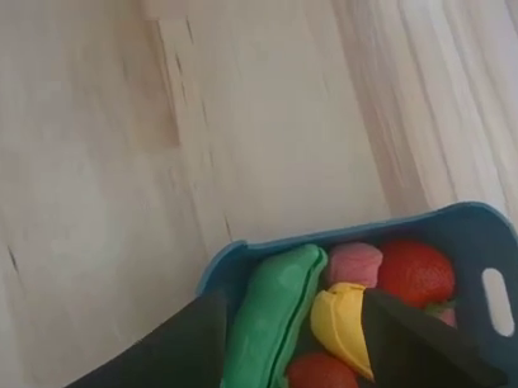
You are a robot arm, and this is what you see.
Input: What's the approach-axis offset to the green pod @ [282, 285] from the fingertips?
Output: 6.4cm along the approach axis.
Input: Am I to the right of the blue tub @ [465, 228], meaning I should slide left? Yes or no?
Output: No.
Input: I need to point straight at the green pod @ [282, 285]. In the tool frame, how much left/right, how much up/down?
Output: Go 0.1cm left and 3.0cm down.
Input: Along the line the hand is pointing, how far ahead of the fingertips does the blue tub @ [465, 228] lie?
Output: 9.1cm or so.
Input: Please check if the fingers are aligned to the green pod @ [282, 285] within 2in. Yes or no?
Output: Yes.
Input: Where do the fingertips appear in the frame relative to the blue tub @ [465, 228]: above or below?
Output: In the frame, the fingertips are below the blue tub @ [465, 228].
